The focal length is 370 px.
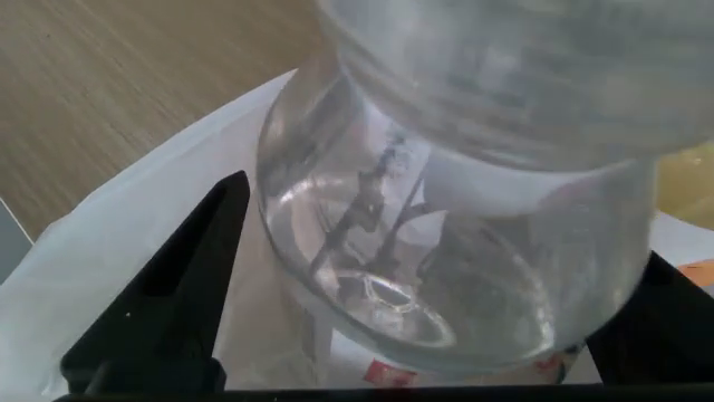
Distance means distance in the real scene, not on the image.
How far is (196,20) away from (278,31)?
0.230ft

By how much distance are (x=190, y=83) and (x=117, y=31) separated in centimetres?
9.3

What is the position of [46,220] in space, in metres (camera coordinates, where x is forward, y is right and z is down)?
(0.191, -0.164, 0.013)

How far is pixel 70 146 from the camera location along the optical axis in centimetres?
22.0

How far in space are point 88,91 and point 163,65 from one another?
5.2 centimetres

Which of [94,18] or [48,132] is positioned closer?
[48,132]

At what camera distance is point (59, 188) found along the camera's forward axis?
20.3 centimetres

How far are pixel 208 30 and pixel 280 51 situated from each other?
0.217 ft

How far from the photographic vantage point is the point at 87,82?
25.3 centimetres

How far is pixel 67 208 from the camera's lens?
0.643 ft

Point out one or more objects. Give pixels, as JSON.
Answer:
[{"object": "clear bottle", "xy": [457, 257]}]

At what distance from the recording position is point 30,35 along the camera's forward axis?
0.912 ft

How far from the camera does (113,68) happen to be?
261 mm

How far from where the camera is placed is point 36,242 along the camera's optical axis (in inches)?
7.20

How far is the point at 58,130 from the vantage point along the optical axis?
8.93 inches

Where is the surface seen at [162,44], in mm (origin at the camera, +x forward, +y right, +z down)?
(280, -150, -118)
